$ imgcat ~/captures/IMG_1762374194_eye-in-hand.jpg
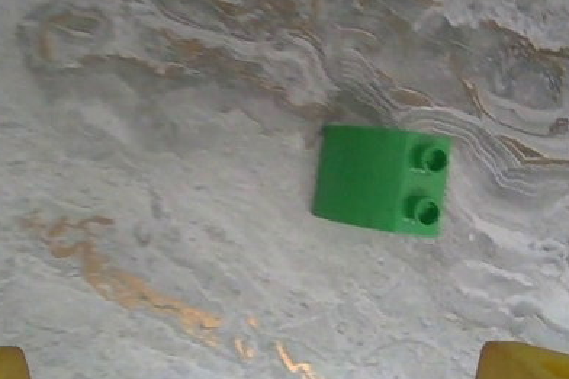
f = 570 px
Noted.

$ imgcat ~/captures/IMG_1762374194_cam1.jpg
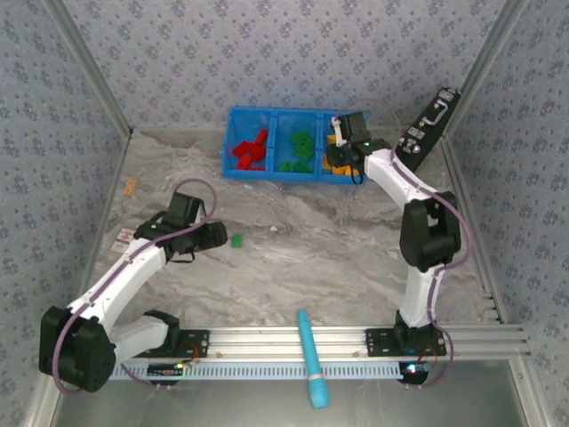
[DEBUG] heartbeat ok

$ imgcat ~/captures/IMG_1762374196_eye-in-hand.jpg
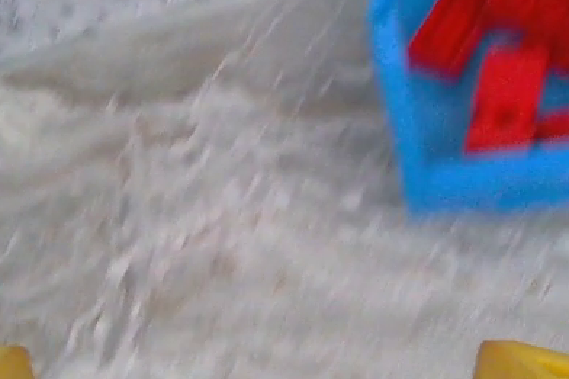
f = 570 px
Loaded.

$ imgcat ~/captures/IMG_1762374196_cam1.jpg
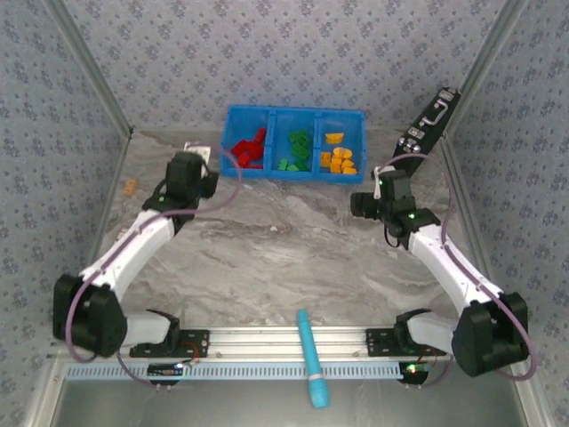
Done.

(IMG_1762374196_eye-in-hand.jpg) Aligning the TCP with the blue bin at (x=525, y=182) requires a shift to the right.
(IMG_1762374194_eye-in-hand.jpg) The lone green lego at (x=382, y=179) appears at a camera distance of 17.6 cm.
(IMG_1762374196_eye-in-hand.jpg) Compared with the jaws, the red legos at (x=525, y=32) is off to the right.
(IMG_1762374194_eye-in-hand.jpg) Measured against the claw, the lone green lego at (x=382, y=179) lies right.
